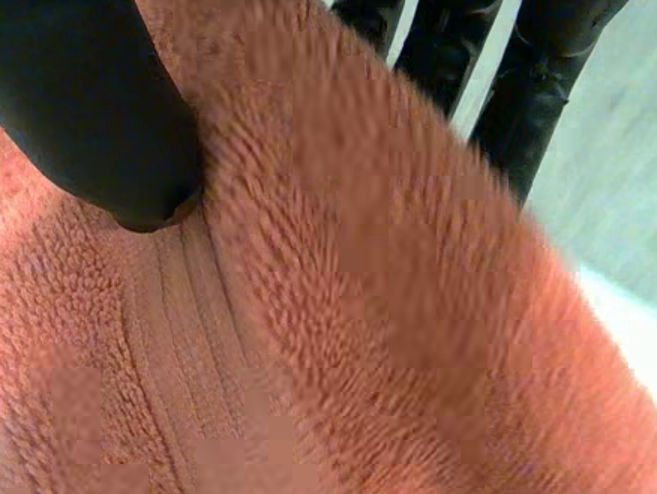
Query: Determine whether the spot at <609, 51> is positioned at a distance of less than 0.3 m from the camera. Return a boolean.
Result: False
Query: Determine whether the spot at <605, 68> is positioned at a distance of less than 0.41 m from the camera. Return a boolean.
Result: False
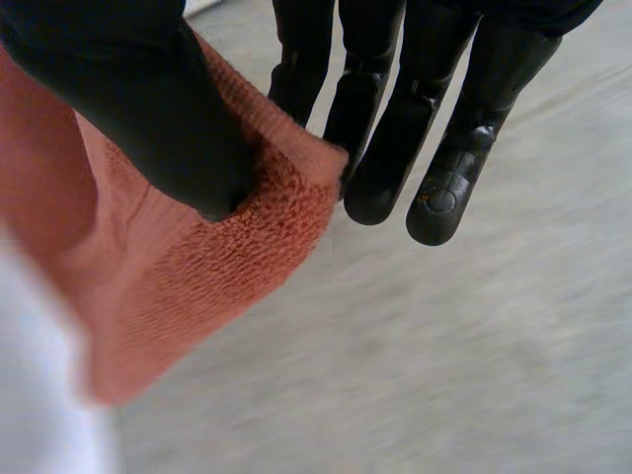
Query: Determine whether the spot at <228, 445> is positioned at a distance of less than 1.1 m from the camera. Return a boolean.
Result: True
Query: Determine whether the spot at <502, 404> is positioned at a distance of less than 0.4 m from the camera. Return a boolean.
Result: False
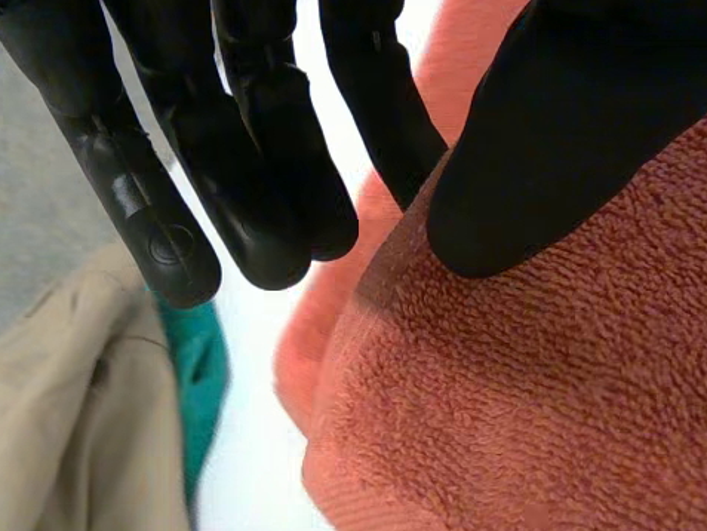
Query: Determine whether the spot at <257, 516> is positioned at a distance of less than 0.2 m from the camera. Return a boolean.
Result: False
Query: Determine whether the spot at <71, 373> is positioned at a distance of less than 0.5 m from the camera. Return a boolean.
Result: True
